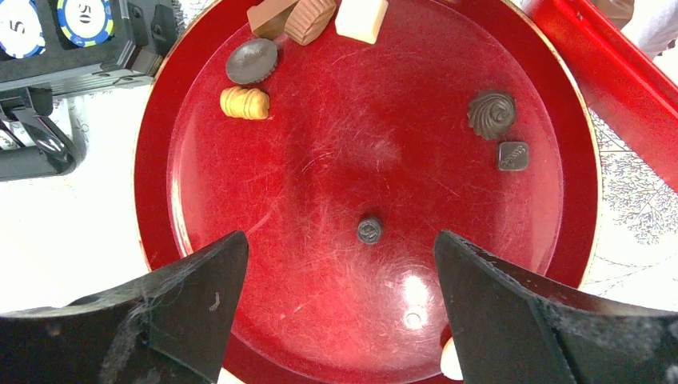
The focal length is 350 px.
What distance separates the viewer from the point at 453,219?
0.748 ft

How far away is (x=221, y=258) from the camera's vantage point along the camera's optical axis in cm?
11.8

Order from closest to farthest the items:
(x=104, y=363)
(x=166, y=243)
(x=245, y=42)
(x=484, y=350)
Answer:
(x=104, y=363)
(x=484, y=350)
(x=245, y=42)
(x=166, y=243)

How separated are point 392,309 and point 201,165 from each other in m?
0.177

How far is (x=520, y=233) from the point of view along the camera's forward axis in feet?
0.723

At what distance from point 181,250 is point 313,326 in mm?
120

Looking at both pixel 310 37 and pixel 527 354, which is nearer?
pixel 527 354

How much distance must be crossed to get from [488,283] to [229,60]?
20.8cm

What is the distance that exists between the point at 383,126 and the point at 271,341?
0.184 metres

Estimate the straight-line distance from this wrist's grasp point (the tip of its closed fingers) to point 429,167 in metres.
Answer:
0.104

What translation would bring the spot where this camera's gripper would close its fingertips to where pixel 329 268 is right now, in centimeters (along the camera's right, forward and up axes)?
(-0.9, 10.1, -3.4)

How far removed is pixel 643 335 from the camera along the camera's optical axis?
0.047 metres

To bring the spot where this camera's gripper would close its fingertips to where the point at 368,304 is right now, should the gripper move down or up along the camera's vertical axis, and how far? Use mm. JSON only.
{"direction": "down", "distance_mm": 59}

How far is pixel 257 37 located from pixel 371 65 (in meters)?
0.077

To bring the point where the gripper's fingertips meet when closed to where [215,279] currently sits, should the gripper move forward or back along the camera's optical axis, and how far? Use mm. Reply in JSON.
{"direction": "back", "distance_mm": 37}

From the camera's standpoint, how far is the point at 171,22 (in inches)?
9.51

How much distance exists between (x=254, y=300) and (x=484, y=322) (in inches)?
8.10

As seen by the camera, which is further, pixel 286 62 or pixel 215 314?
pixel 286 62

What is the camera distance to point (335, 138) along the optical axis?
0.238 metres

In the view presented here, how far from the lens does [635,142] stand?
0.193 m

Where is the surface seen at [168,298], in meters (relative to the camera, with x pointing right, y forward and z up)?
(-0.042, 0.083, -0.024)

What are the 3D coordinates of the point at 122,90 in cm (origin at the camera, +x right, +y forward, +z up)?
(-17.4, 27.1, 8.4)

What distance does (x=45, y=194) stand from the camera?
0.301 metres

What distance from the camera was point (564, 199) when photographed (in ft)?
0.688

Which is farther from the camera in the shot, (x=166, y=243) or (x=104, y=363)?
(x=166, y=243)

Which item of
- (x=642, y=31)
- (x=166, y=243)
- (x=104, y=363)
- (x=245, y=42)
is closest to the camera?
(x=104, y=363)

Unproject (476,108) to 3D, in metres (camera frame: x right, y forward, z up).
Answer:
(0.081, 0.208, 0.053)
